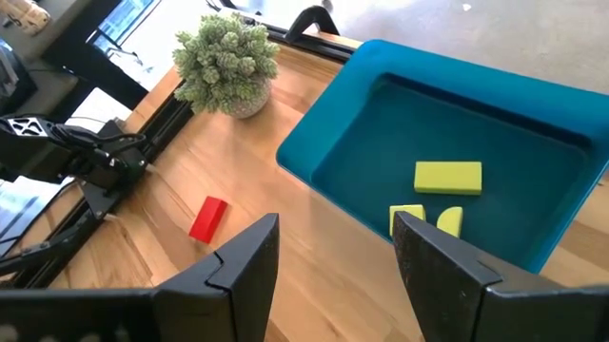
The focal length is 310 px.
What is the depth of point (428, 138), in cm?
34.5
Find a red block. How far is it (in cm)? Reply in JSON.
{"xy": [207, 218], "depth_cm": 41.4}
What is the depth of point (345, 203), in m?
0.35
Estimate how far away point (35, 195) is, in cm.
65.9
